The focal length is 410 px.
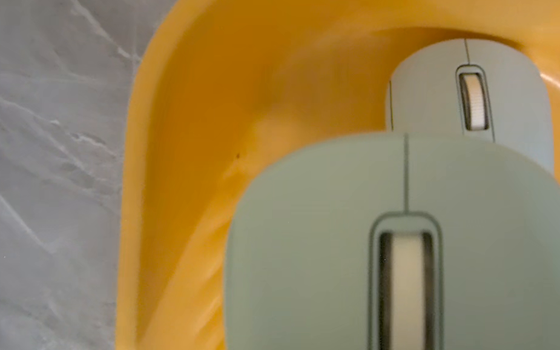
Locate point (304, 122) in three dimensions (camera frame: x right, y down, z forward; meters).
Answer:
(0.011, -0.019, 0.157)

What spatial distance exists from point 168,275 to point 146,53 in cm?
5.5

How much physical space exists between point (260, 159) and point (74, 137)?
0.073 m

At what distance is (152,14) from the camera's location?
0.167 m

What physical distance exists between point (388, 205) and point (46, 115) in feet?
0.530

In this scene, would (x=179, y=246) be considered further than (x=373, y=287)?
Yes

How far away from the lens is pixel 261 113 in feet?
0.518

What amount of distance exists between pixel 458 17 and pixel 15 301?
20.1 centimetres

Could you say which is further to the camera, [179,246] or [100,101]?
[100,101]

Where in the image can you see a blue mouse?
[401, 296]

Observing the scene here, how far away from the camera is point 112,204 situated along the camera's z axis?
18.6 cm

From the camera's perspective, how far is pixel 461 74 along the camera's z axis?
0.113 metres

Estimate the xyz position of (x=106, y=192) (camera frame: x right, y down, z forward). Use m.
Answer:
(-0.064, 0.005, 0.185)

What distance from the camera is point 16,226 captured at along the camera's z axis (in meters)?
0.195

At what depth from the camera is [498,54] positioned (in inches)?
4.44

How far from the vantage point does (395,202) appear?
6.0 centimetres

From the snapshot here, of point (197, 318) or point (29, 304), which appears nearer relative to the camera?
point (197, 318)

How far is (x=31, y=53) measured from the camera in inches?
7.08
